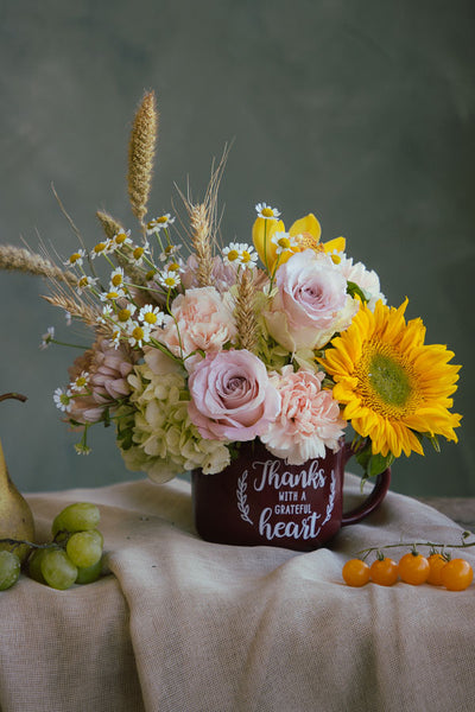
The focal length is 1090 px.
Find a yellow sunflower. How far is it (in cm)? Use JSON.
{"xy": [392, 380], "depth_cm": 66.9}
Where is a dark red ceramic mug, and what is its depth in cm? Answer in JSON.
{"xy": [277, 500], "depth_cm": 68.6}
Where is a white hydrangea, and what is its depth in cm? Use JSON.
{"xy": [168, 430], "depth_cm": 67.4}
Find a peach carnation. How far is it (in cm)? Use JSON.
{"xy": [303, 418], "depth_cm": 64.6}
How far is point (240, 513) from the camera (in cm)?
69.0
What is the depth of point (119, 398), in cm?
68.4
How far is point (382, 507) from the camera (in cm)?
76.1
